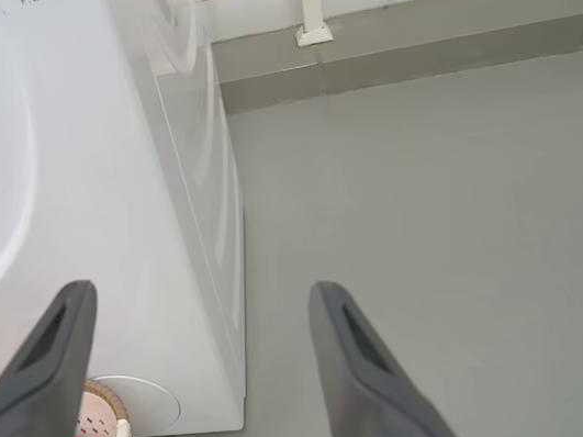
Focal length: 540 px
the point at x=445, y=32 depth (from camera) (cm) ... 106.0
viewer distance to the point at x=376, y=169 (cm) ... 87.2
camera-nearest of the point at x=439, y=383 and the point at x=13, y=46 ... point at x=13, y=46
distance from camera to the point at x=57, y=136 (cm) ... 31.5
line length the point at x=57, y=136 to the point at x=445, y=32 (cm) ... 90.5
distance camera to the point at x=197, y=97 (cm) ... 50.6
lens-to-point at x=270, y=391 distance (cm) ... 58.0
